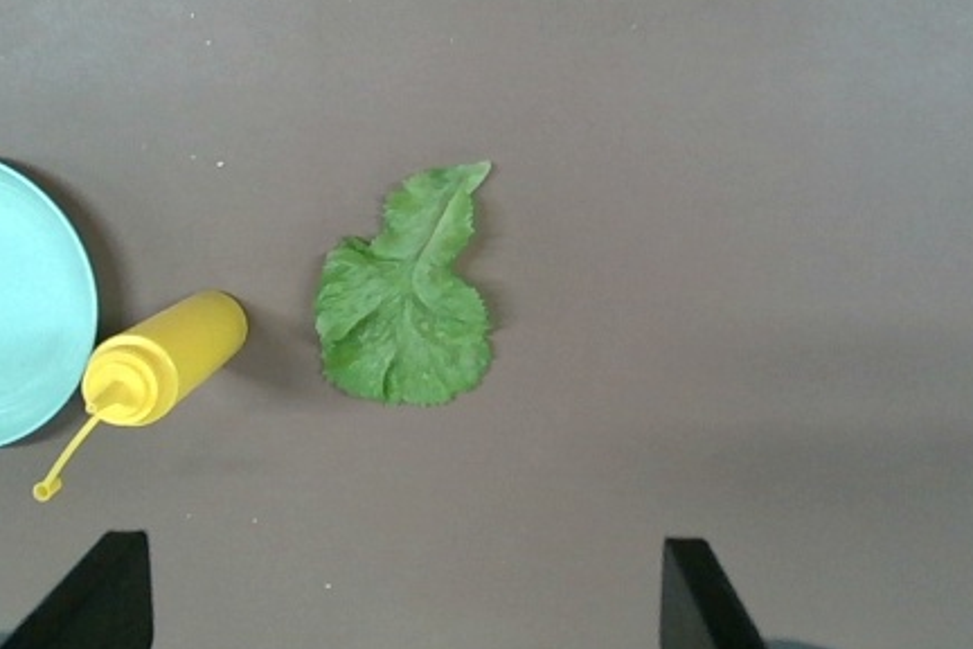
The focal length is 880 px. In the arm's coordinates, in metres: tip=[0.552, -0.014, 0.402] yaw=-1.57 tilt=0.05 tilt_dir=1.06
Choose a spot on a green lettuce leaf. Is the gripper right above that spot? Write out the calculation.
Green lettuce leaf: pixel (406, 298)
Spot straight below the gripper: (475, 274)
Gap right in the picture ≈ -0.043 m
Gap up in the picture ≈ -0.013 m
Picture right, in the arm's axes = (cos(yaw), sin(yaw)) = (cos(-1.57), sin(-1.57)) = (0.001, -1.000)
Picture up, in the arm's axes = (-sin(yaw), cos(yaw)) = (1.000, 0.001)
Move = gap right × picture right + gap up × picture up = -0.043 × (0.001, -1.000) + (-0.013) × (1.000, 0.001) = (-0.013, 0.043) m
Goal = tip + move = (0.552, -0.014) + (-0.013, 0.043) = (0.539, 0.029) m
Length of the move = √((-0.013)² + 0.043²) = 0.045 m
Lined up (within 0.02 m)? 0.045 ≥ 0.02, so no
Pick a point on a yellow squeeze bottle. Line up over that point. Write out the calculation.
Yellow squeeze bottle: pixel (163, 354)
Spot straight below the gripper: (475, 274)
Gap right in the picture ≈ -0.153 m
Gap up in the picture ≈ -0.022 m
Picture right, in the arm's axes = (cos(yaw), sin(yaw)) = (cos(-1.57), sin(-1.57)) = (0.001, -1.000)
Picture up, in the arm's axes = (-sin(yaw), cos(yaw)) = (1.000, 0.001)
Move = gap right × picture right + gap up × picture up = -0.153 × (0.001, -1.000) + (-0.022) × (1.000, 0.001) = (-0.022, 0.153) m
Goal = tip + move = (0.552, -0.014) + (-0.022, 0.153) = (0.530, 0.139) m
Length of the move = √((-0.022)² + 0.153²) = 0.155 m
Lined up before the move (within 0.02 m)? 0.155 ≥ 0.02, so no
